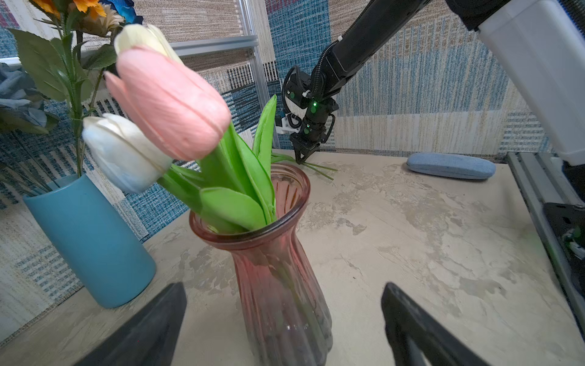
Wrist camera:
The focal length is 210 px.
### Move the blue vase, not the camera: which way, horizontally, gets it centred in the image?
Right

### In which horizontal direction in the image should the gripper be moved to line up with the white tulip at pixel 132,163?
Left

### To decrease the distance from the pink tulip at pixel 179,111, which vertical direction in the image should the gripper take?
Up

